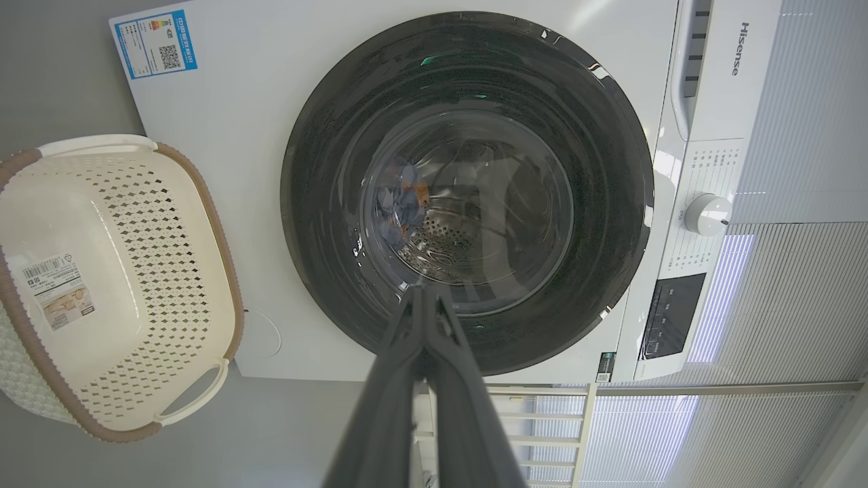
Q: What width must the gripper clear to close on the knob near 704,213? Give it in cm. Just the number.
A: 5
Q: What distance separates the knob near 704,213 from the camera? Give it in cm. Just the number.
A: 39
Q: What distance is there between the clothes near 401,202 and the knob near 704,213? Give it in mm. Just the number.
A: 410
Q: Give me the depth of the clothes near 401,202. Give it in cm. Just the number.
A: 53
